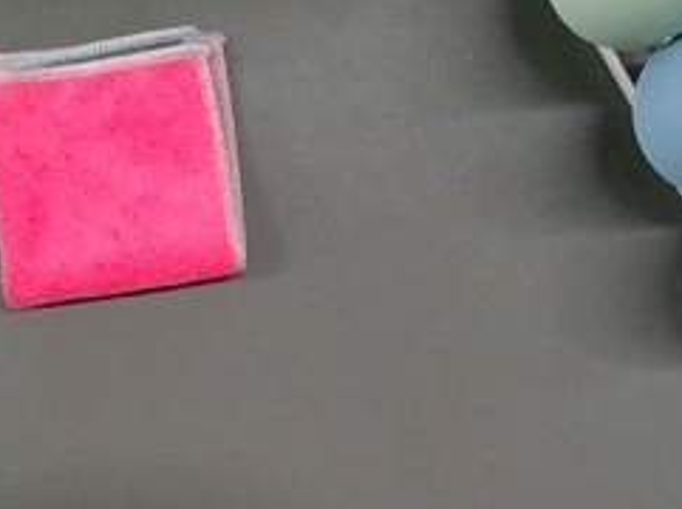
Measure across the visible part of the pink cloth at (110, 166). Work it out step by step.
Actual size: about 12.2 cm
Opposite edges: (93, 45), (129, 291)
Size in pixels = sqrt((129 - 93)^2 + (291 - 45)^2) = 249 px
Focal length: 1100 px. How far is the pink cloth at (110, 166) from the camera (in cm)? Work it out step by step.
Distance = focal length * actual size / size in pixels = 1100 * 12.2 / 249 = 53.9 cm
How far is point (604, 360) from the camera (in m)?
0.567
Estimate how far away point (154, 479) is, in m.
0.582
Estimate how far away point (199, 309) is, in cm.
56.5
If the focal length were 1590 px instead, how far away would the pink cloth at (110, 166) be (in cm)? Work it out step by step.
Distance = focal length * actual size / size in pixels = 1590 * 12.2 / 249 = 77.9 cm
